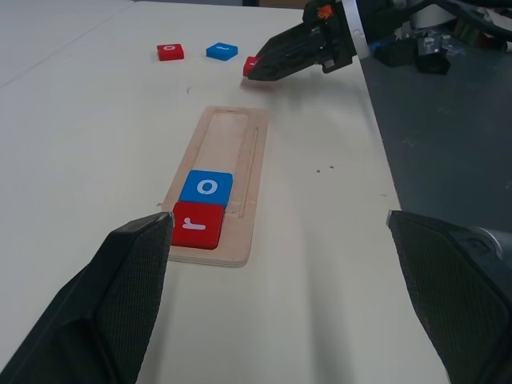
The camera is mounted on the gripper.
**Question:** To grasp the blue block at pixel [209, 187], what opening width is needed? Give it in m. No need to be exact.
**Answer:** 0.03 metres.

